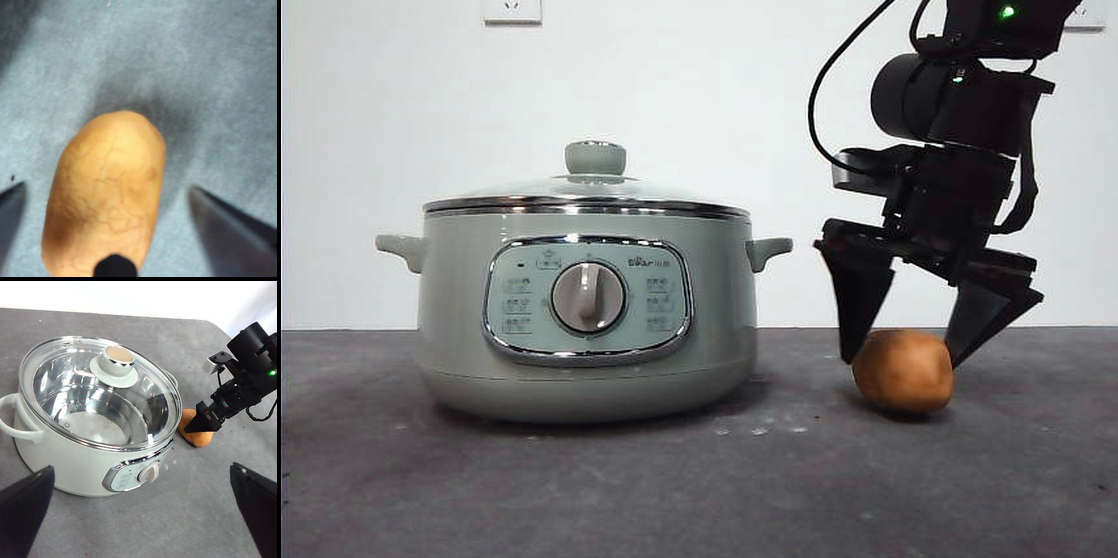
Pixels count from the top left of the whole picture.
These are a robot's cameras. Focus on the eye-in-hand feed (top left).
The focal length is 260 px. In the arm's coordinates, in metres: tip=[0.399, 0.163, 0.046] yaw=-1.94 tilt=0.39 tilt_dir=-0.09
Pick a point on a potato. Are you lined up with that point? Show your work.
Potato: at (104, 196)
Where the gripper would land: (111, 187)
Error right in the picture ~ 0.000 m
Error up in the picture ~ 0.001 m
Picture right, in the arm's axes = (cos(yaw), sin(yaw)) = (cos(-1.94), sin(-1.94)) = (-0.361, -0.933)
Picture up, in the arm's axes = (-sin(yaw), cos(yaw)) = (0.933, -0.361)
Move = error right * picture right + error up * picture up = 0.000 * (-0.361, -0.933) + 0.001 * (0.933, -0.361) = (0.001, 0.000) m
New position = tip + move = (0.399, 0.163) + (0.001, 0.000) = (0.400, 0.163) m
Distance to move = sqrt(0.001**2 + 0.000**2) = 0.001 m
Lined up (within 0.02 m)? 0.001 < 0.02, so yes
